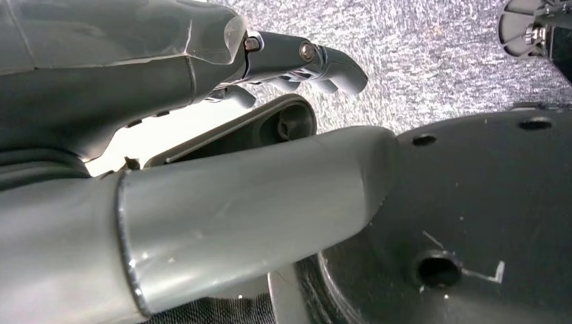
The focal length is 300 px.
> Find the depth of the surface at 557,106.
22.2 in
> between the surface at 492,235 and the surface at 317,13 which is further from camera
the surface at 317,13
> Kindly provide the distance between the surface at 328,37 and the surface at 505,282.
34.2 in
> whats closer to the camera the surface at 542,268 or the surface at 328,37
the surface at 542,268
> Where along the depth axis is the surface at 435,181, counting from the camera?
3.8 in
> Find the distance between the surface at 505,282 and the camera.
2.4 in
